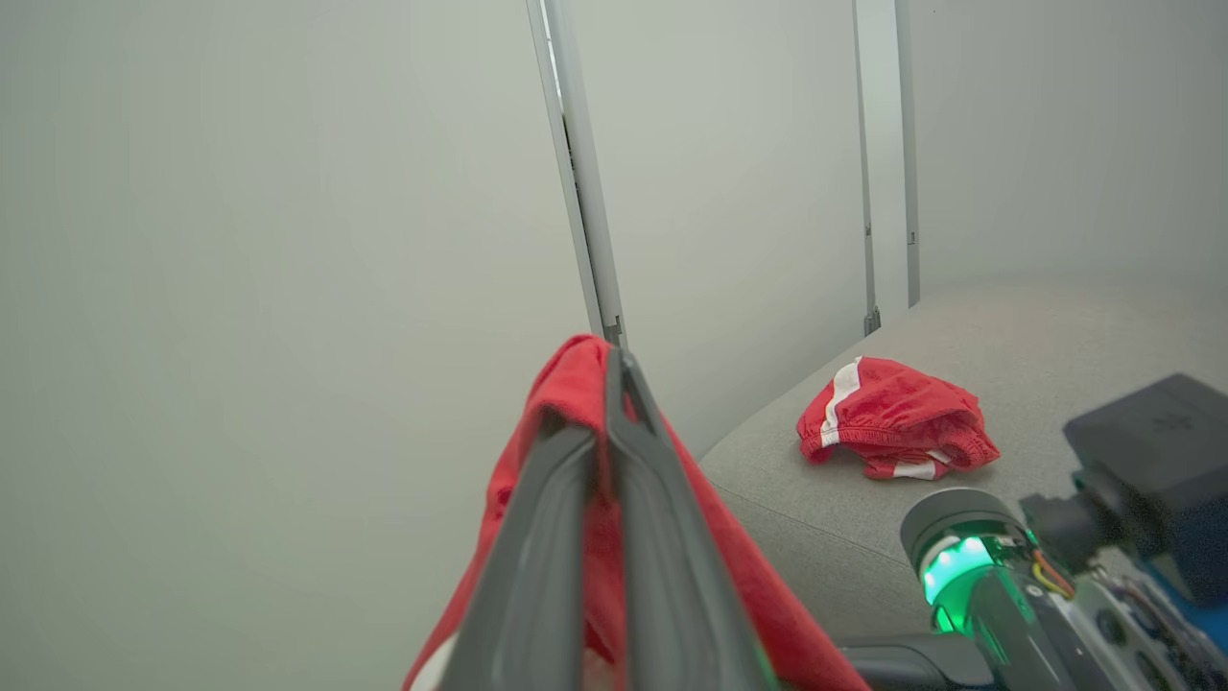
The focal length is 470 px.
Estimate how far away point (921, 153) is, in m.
1.228
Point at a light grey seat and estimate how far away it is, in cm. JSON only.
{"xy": [1050, 346], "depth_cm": 70.9}
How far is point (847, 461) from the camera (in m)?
0.538
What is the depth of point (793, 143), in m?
1.164
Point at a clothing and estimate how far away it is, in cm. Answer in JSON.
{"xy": [888, 411], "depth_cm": 49.4}
